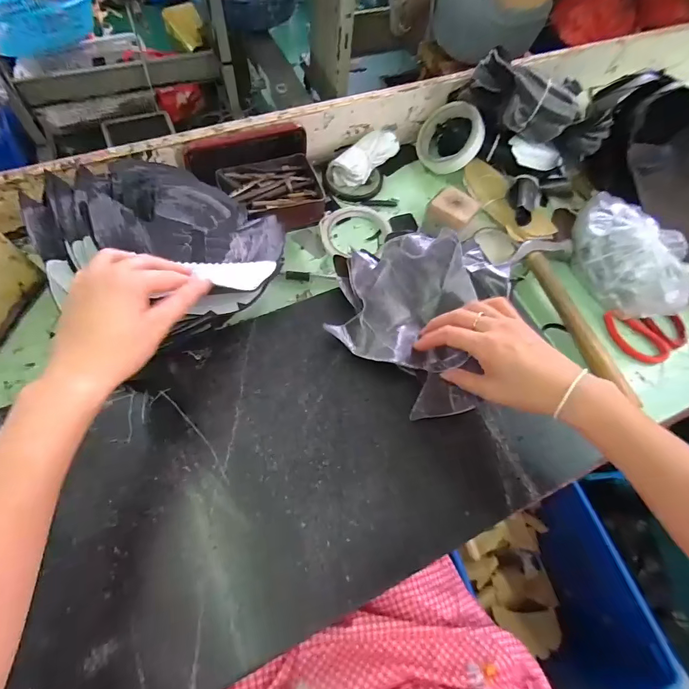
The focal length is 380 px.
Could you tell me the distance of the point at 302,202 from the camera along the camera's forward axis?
0.507 meters

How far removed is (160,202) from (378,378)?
29.5 cm

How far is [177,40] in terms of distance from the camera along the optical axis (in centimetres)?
188.6

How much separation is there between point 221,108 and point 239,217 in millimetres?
1704

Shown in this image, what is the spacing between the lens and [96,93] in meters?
1.622

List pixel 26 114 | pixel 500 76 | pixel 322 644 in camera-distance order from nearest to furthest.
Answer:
pixel 322 644 < pixel 500 76 < pixel 26 114

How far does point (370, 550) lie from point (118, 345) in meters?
0.271

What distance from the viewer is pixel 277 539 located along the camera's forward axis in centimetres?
34.1

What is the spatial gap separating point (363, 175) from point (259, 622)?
53.6 centimetres

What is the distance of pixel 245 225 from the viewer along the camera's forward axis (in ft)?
1.480

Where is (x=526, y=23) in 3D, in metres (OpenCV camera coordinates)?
(0.550, -0.973, 1.159)

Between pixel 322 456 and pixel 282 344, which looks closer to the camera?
pixel 322 456

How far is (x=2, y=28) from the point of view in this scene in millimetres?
1554

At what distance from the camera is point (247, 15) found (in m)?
1.523

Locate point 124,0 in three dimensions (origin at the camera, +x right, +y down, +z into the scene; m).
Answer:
(-0.719, -1.127, 1.252)

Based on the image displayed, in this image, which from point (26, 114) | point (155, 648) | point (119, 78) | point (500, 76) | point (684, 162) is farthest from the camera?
point (119, 78)

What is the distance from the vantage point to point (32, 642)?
0.958 feet

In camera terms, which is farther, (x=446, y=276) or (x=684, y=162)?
(x=684, y=162)

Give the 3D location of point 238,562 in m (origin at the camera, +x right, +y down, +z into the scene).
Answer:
(-0.093, 0.190, 0.333)

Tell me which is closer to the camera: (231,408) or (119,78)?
(231,408)

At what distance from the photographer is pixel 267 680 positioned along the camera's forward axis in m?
0.365

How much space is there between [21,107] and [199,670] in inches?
76.35

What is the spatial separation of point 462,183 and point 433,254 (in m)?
0.211
